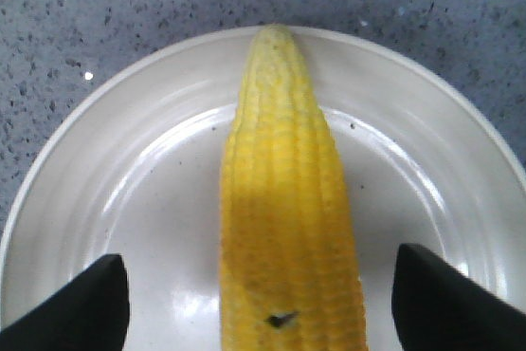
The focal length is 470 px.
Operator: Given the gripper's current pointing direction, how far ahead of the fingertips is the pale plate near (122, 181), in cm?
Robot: 7.1 cm.
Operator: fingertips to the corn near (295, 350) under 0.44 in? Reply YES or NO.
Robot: NO.
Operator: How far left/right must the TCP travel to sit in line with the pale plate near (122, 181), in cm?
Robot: 5.4 cm to the left.
